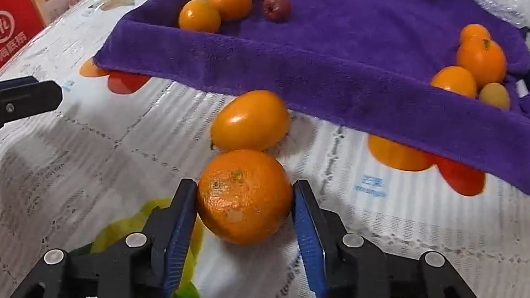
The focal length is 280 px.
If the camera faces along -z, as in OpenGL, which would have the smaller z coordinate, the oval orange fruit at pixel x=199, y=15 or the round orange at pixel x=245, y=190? the oval orange fruit
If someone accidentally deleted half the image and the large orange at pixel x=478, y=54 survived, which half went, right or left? left
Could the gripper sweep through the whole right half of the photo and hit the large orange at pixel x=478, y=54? yes
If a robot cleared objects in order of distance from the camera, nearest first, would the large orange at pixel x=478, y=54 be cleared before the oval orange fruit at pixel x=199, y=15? yes
